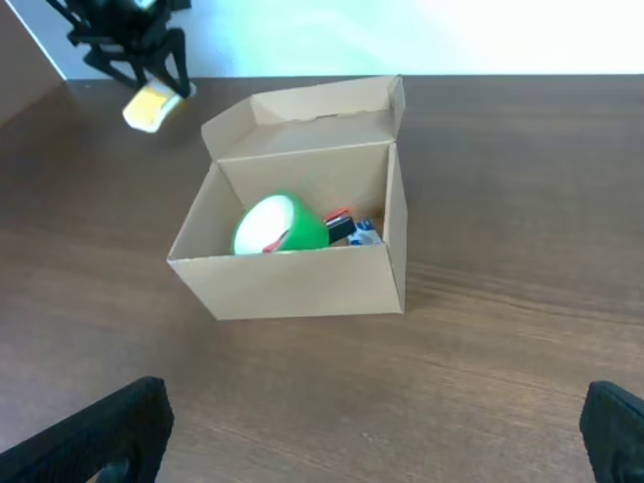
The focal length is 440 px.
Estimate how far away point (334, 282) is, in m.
0.369
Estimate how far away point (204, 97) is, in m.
0.795
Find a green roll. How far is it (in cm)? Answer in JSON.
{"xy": [278, 220], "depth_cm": 41.8}
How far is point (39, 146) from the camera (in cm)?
78.3
